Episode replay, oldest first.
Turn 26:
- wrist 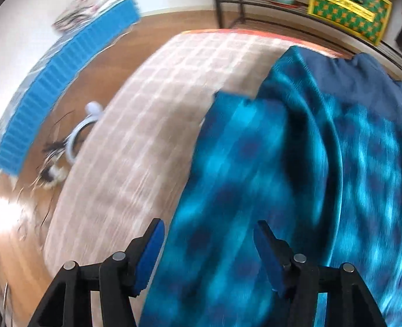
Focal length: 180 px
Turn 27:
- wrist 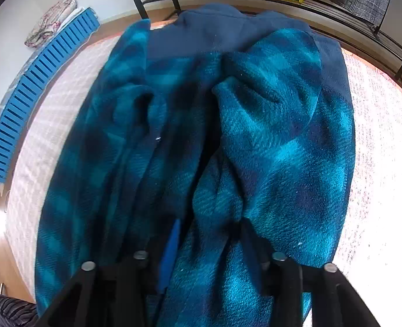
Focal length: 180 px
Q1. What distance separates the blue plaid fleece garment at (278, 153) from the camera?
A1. approximately 12.1 centimeters

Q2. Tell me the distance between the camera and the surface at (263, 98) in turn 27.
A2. approximately 12.4 centimeters

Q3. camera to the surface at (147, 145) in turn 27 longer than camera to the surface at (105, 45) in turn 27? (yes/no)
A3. no

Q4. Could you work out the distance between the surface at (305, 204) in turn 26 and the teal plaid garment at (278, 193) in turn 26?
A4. approximately 3.0 centimeters

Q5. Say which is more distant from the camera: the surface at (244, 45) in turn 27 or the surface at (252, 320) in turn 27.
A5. the surface at (244, 45) in turn 27

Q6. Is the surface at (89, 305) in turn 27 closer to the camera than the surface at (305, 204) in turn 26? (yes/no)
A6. yes

